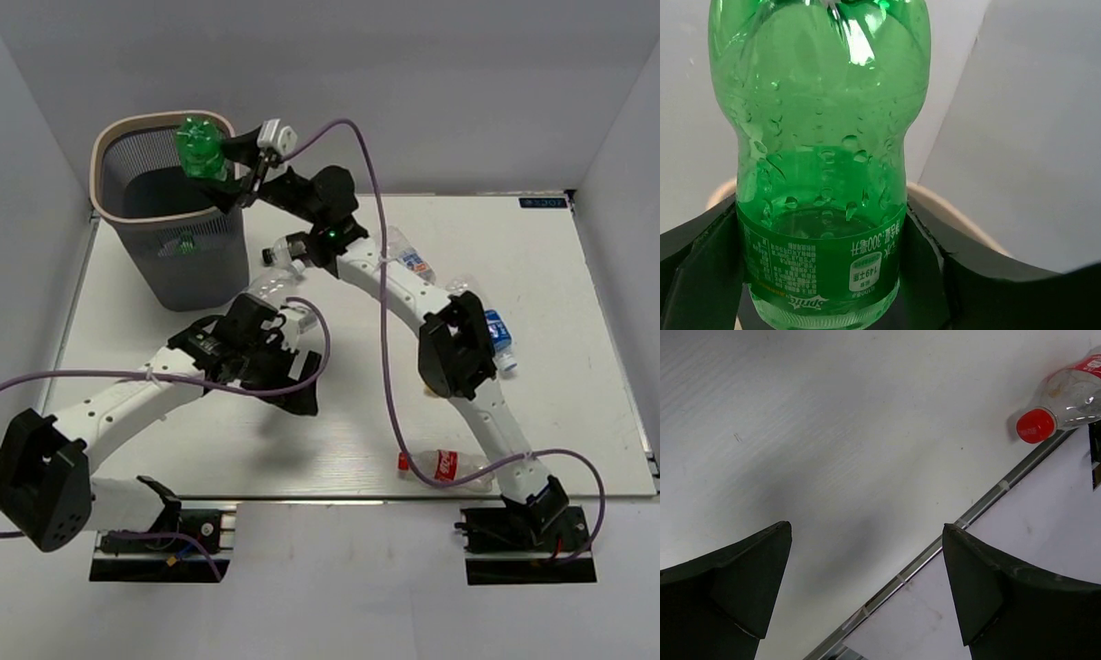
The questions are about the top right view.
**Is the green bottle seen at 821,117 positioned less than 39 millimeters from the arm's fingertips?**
Nope

